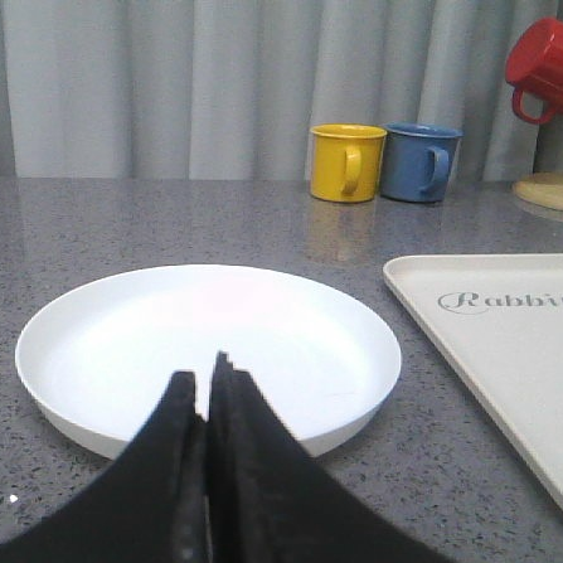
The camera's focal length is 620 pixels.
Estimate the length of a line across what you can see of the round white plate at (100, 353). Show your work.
Real size ≈ 17.5 cm
Edges: (17, 362), (399, 357)
Size in pixels = √((399 - 17)² + (362 - 357)²) = 382 px
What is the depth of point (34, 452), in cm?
25.0
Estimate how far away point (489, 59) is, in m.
0.692
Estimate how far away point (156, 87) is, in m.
0.678
